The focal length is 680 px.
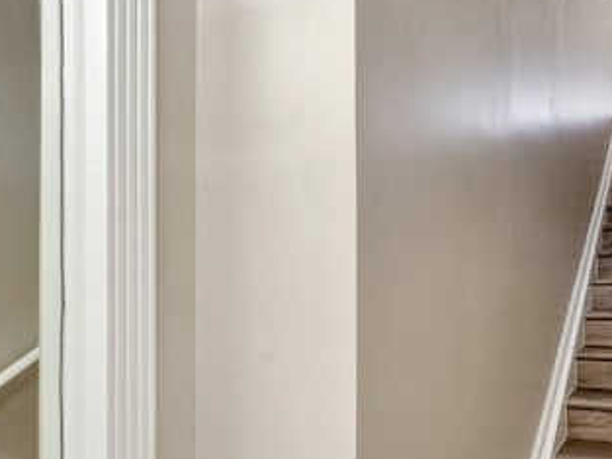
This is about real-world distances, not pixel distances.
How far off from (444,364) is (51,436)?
719 mm

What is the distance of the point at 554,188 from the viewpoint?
2.45m

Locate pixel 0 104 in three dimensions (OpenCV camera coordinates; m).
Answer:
(-0.59, -0.25, 1.38)

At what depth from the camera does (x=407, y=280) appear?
1206 mm

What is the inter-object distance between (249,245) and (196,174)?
151 mm

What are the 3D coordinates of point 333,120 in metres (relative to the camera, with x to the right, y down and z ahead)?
(0.04, -0.17, 1.04)

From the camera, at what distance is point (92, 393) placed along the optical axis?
104 centimetres

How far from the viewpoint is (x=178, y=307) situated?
1.14 meters

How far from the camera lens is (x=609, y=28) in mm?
3972

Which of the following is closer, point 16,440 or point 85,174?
point 85,174

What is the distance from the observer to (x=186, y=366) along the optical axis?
1160 mm

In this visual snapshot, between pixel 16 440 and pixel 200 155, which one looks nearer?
pixel 200 155

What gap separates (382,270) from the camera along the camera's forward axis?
1.12 m

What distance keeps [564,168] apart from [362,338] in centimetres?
190

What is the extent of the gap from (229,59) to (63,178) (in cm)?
32

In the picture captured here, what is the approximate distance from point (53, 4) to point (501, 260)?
4.02 feet

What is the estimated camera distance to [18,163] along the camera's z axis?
4.24 feet

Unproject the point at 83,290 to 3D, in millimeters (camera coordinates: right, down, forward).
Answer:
(-316, 83, 1044)

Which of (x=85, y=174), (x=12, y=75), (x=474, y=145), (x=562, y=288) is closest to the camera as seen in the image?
(x=85, y=174)

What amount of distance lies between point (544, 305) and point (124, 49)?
1.77 m

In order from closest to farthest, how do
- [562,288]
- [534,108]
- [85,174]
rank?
[85,174] < [534,108] < [562,288]

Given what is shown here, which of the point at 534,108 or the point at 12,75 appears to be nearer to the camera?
the point at 12,75

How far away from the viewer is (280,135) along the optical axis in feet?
3.59
